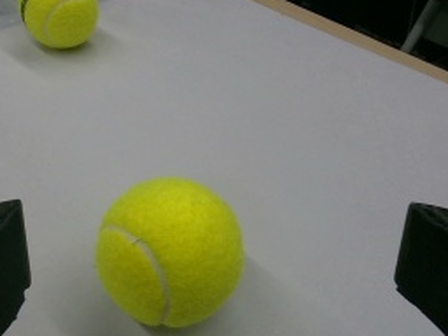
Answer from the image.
Before the grasp: does the yellow tennis ball at pixel (168, 256) fit within a 5 in grip aperture? Format: JSON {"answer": true}
